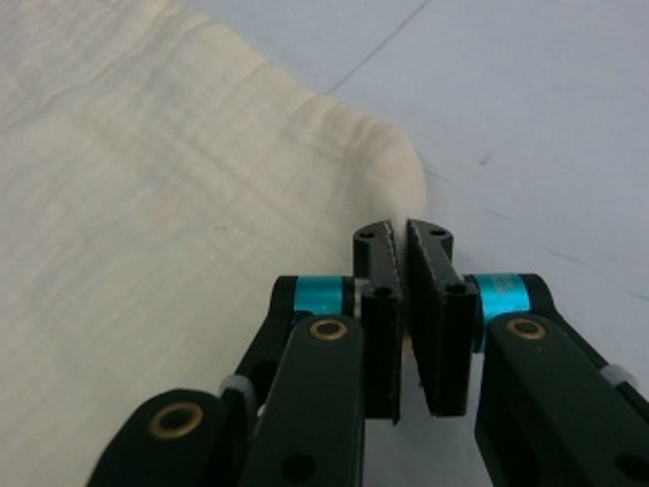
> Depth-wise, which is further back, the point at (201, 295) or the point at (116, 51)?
the point at (116, 51)
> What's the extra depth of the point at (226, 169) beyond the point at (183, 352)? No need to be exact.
1 inch
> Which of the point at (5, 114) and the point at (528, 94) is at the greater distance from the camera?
the point at (5, 114)
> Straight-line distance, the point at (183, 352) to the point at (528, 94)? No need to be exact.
5 inches
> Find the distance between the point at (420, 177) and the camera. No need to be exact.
5 inches
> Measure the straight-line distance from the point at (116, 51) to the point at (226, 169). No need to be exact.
3 inches
